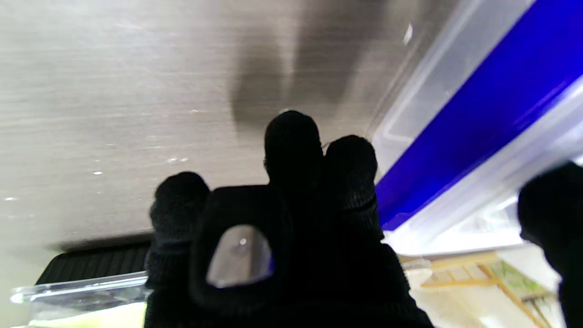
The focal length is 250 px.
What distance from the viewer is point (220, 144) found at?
0.151 metres

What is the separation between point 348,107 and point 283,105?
3.8cm

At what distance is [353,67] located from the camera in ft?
0.402

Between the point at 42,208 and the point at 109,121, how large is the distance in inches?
4.34

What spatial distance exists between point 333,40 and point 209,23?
0.171ft

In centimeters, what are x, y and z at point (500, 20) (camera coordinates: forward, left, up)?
(11.2, -9.3, 6.5)

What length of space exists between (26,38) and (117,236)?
18.3cm

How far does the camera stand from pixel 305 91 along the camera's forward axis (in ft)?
0.425

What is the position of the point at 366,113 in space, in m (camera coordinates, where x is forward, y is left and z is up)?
(0.149, -0.041, 0.029)

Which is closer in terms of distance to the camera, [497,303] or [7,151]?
[7,151]

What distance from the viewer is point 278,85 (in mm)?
124

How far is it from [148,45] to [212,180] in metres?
0.099

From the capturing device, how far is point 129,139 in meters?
0.136

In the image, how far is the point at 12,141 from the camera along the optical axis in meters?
0.125

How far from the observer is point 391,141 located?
0.568 feet

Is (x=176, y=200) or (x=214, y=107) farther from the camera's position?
(x=214, y=107)

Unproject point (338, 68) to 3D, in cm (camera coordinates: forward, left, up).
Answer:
(12.2, -2.0, 4.6)

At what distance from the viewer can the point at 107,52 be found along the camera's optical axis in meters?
0.099

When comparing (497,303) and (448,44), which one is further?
(497,303)

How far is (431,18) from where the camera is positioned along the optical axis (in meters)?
0.109

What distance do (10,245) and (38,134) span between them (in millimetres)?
160

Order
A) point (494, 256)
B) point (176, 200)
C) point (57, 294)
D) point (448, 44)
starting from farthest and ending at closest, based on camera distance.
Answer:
point (494, 256), point (57, 294), point (448, 44), point (176, 200)

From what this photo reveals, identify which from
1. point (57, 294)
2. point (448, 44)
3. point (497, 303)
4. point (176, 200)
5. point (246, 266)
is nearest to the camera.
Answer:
point (246, 266)
